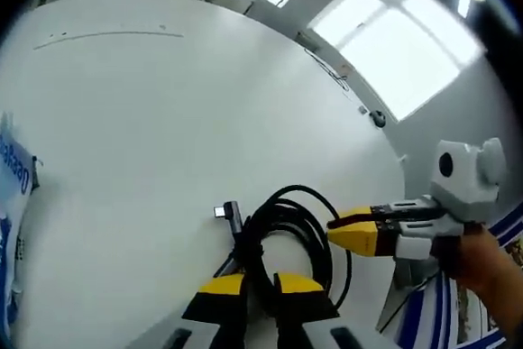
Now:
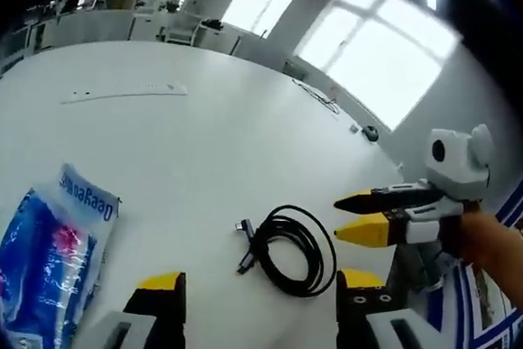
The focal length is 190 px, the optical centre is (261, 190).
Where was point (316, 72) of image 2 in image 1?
[329, 48]
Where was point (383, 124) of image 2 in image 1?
[390, 113]
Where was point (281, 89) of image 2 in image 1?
[292, 57]
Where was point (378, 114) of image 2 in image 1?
[386, 102]
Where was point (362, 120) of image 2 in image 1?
[370, 104]
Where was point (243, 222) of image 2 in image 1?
[228, 205]
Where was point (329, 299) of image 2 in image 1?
hidden
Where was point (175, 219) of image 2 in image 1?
[121, 193]
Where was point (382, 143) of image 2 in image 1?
[388, 131]
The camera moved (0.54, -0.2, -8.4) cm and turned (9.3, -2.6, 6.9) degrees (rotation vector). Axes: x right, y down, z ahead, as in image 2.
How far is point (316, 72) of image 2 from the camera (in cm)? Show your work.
In image 1: (329, 48)
Lens distortion: too large to triangulate
Estimated depth ~ 206.7 cm
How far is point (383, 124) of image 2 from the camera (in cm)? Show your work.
In image 1: (390, 113)
Lens distortion: too large to triangulate
Estimated depth ~ 173.3 cm
